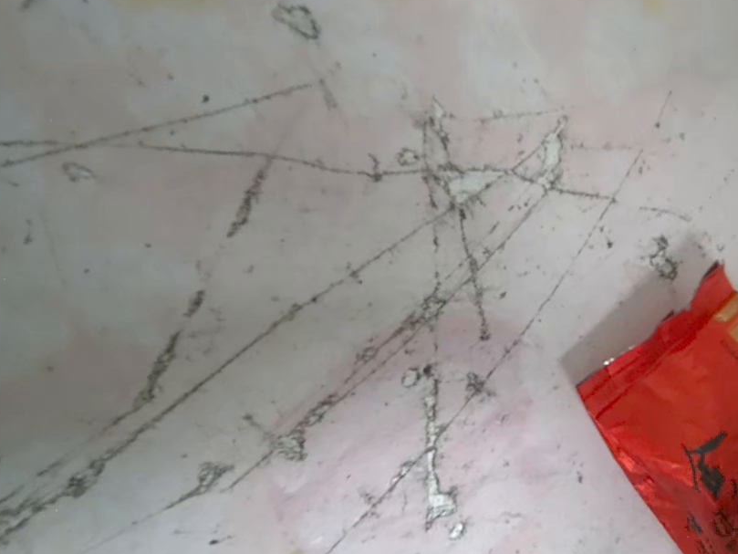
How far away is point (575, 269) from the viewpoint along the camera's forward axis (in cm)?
16.0

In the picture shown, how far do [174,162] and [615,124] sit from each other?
107 millimetres

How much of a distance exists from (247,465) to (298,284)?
4.0cm

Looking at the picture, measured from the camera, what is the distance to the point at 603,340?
0.532 feet

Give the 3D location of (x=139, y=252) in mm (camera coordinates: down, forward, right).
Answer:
(-4, 146, -44)

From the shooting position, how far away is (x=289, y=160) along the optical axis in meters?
0.149

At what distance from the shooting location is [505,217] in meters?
0.157

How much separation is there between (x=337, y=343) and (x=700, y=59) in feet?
0.414

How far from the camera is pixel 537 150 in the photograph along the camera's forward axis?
0.157 m

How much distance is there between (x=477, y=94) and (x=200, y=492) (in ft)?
0.353

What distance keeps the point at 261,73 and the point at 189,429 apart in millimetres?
74

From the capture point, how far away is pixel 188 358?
148mm

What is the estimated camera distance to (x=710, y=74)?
16.3 centimetres

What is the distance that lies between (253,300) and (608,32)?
111 mm

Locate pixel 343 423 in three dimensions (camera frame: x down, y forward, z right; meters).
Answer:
(0.033, 0.153, -0.005)

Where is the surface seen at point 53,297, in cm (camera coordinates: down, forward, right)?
(0.4, 14.5, -5.9)

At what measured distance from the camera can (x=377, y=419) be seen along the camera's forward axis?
15.5 centimetres

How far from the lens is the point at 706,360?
147 mm
